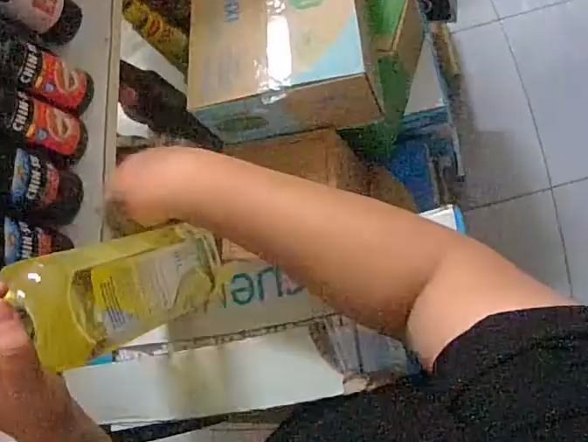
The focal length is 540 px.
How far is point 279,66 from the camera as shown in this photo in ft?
2.222

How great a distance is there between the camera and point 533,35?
1.395 m

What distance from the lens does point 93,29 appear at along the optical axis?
706mm

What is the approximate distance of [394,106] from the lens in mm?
819

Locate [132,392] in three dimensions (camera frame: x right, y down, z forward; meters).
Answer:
(-0.142, 0.162, 0.465)

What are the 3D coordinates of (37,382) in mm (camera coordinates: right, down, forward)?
(-134, 92, 260)

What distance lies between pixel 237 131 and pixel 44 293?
0.489 m

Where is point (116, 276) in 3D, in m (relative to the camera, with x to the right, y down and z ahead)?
(-0.113, 0.037, 0.331)

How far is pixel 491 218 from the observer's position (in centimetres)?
146.4

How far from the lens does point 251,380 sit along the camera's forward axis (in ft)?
1.443

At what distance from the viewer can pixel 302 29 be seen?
0.685 meters

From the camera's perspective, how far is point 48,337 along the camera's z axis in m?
0.290

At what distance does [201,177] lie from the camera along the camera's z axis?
1.342ft
